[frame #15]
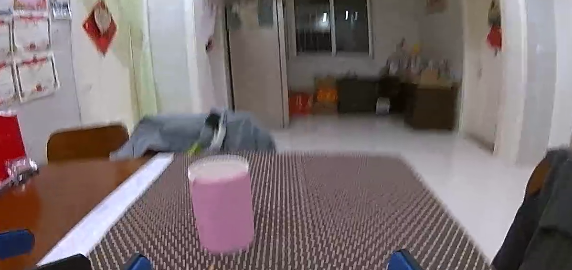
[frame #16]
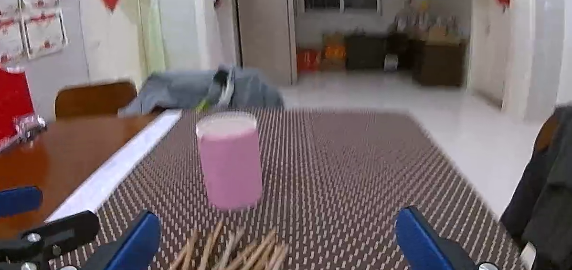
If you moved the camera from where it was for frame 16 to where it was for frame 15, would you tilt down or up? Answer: up
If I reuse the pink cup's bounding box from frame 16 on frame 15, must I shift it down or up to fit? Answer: down
